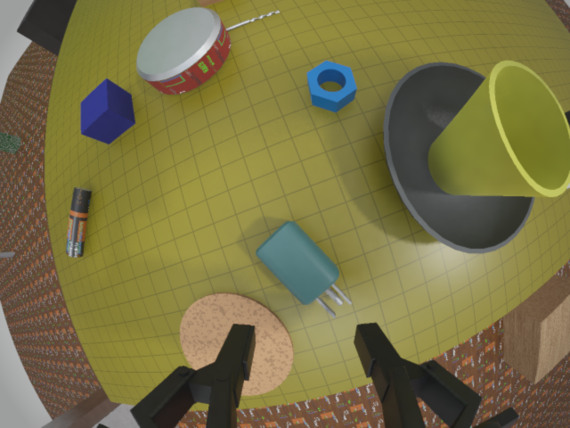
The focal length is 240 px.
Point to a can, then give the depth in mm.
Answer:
[183,51], 147 mm

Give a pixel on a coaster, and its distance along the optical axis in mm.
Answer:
[215, 326], 167 mm

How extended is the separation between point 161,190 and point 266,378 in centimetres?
17.4

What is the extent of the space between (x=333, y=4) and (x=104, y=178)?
0.922 feet

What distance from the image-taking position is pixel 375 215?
0.158 m

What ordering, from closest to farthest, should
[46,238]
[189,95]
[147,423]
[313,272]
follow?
1. [147,423]
2. [313,272]
3. [189,95]
4. [46,238]

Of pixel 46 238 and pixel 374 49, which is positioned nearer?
pixel 374 49

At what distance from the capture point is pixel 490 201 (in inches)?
5.36

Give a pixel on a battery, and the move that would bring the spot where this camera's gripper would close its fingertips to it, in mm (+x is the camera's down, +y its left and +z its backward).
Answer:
[77,222], offset (-52, 216, -70)

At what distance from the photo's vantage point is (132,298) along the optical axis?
184 mm

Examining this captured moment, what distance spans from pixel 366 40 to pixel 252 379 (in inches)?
11.68

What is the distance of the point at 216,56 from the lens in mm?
161

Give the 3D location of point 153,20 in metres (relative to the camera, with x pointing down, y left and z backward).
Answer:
(-0.235, 0.160, -0.199)

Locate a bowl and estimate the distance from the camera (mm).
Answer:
(411, 147), 152 mm

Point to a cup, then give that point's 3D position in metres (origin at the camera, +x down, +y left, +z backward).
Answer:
(486,148), at (-0.028, -0.085, -0.075)

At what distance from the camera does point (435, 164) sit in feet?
0.443

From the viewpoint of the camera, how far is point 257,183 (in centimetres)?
17.1

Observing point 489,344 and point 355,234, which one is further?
point 489,344

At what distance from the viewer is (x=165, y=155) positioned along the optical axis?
0.601 feet

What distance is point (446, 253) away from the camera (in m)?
0.149

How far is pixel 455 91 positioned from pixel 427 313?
168mm

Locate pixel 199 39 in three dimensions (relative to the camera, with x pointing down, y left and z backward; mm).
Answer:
(-135, 66, -146)

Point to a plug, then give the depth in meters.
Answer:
(301,266), 0.132 meters
